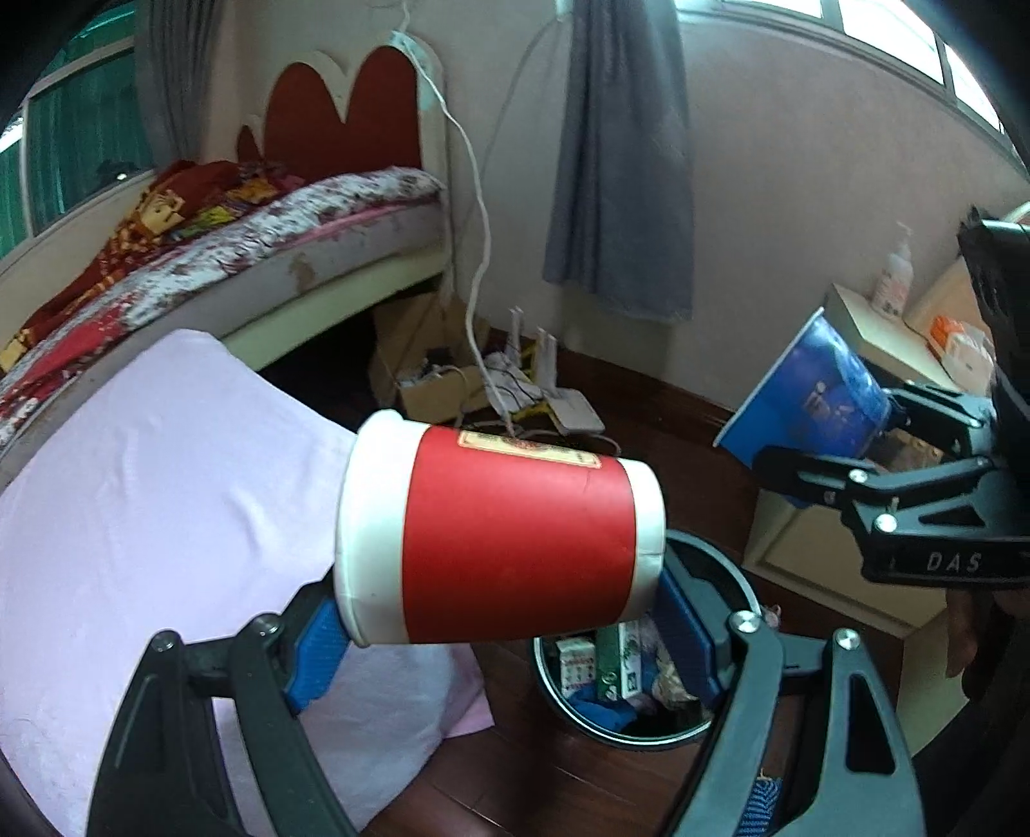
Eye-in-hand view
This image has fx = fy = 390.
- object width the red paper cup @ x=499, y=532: 5.4 cm
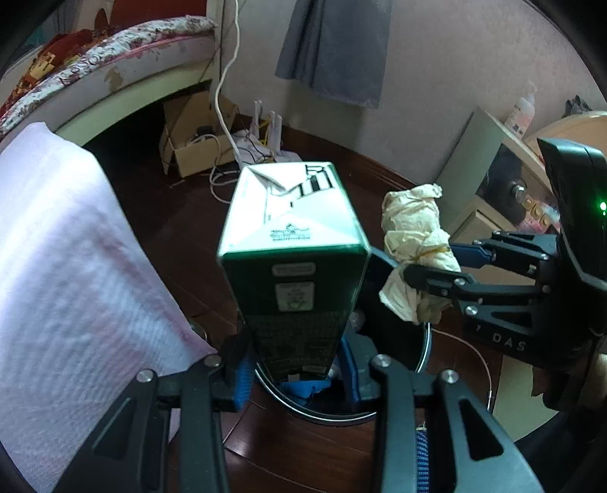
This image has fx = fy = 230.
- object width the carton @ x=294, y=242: 4.0 cm
